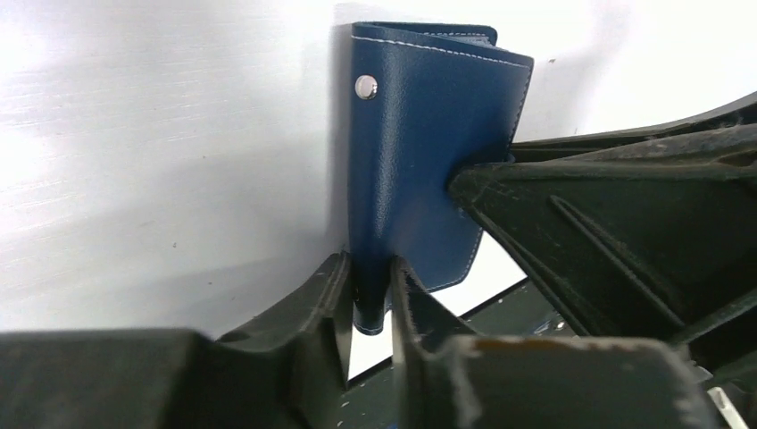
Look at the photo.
How much farther forward along the tool axis is the card holder at [440, 84] than the fingertips? Don't use digits.
Answer:
twenty-seven millimetres
Where does the card holder at [440, 84] sit laterally compared with the fingertips? Don't use digits.
Answer:
right: twenty-two millimetres
